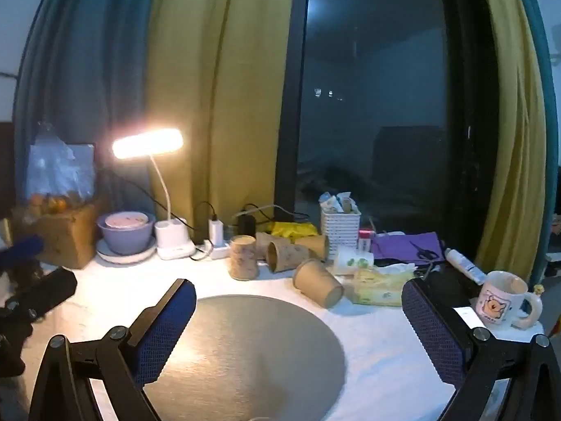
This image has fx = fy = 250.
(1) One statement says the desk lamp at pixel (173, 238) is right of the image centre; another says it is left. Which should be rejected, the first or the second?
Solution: The first
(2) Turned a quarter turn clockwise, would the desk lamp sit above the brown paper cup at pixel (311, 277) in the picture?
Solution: Yes
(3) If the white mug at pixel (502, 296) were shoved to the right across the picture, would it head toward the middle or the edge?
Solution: The edge
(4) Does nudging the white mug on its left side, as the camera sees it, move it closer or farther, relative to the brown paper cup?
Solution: Farther
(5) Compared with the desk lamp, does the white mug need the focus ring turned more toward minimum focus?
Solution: Yes
